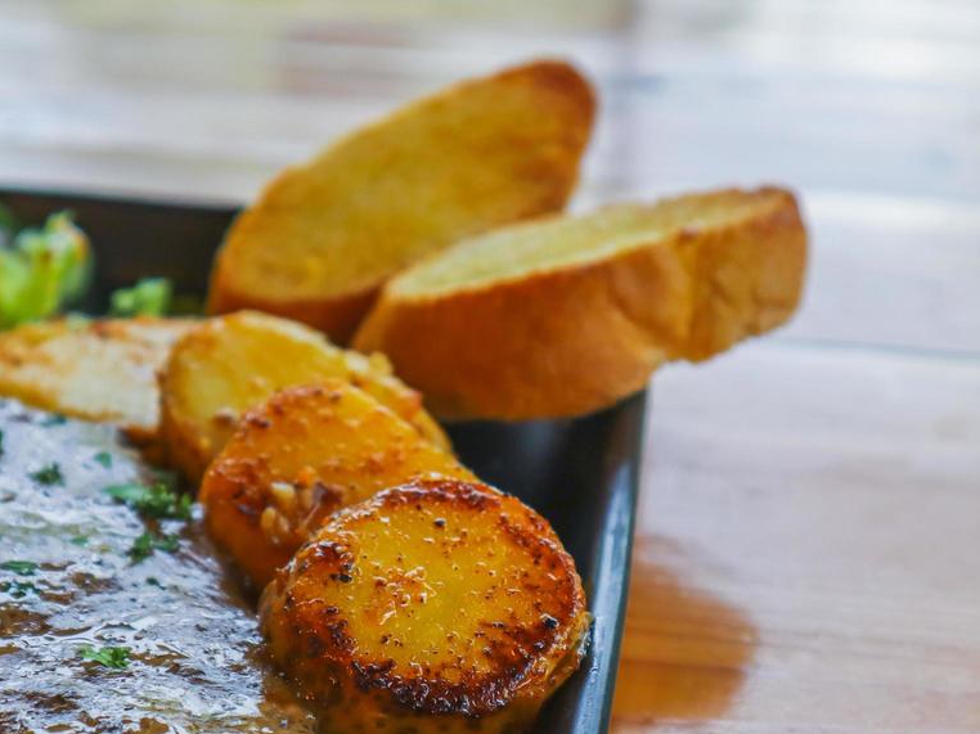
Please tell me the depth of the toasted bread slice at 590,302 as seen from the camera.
389 millimeters
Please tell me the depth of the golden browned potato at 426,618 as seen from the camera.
317 millimeters
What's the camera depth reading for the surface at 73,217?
470 millimeters
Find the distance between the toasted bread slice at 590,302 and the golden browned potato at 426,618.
92 millimeters
